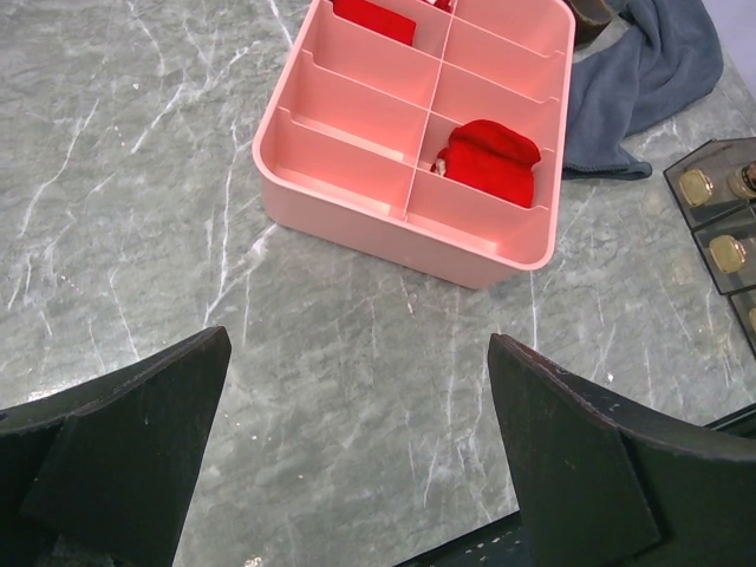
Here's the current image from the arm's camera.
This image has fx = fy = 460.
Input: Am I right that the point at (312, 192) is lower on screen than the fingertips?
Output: no
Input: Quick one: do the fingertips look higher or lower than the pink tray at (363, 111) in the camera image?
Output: lower
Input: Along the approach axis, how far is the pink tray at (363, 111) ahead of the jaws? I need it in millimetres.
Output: 294 millimetres
